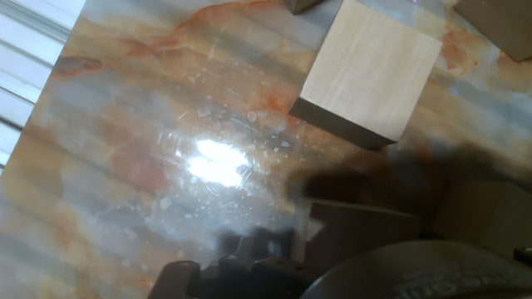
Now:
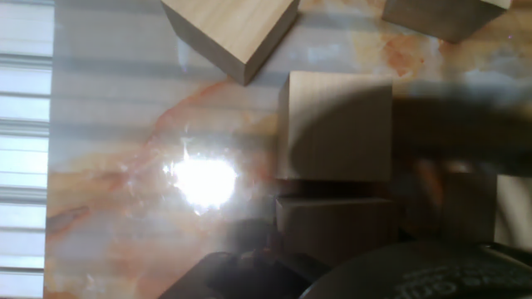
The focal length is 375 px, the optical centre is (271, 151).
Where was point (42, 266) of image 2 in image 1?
[36, 98]
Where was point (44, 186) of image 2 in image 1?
[69, 26]
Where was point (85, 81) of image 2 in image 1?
out of view
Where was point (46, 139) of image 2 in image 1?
out of view
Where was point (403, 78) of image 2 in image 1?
[450, 72]
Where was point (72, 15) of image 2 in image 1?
out of view
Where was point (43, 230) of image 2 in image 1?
[51, 67]
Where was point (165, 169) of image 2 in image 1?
[186, 61]
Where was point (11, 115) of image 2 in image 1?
out of view
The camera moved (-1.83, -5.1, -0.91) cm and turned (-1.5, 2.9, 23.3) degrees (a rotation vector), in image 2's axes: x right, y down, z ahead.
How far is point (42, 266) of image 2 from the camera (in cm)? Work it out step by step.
Match in image 1: (36, 98)
Lens distortion: small
Without the rotation = (36, 98) rotated by (1.5, -2.9, -23.3) degrees = (5, 191)
Parallax in y = 191 - 266 = -75 px
Pixels from centre = 191 - 151 = 40 px
Depth = (focal length · move down - pixels from centre · move ahead) / parallax = (375 · (-5.1) - 40 · (-0.91)) / (-75) = (-1912.5 - (-36.4)) / (-75) = -1876.1 / (-75) = 25.0 cm
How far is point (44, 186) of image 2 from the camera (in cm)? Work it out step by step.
Match in image 1: (69, 26)
Lens distortion: small
Without the rotation = (69, 26) rotated by (1.5, -2.9, -23.3) degrees = (6, 109)
Parallax in y = 109 - 186 = -77 px
Pixels from centre = 109 - 151 = -42 px
Depth = (focal length · move down - pixels from centre · move ahead) / parallax = (375 · (-5.1) - (-42) · (-0.91)) / (-77) = (-1912.5 - 38.22) / (-77) = -1950.72 / (-77) = 25.3 cm
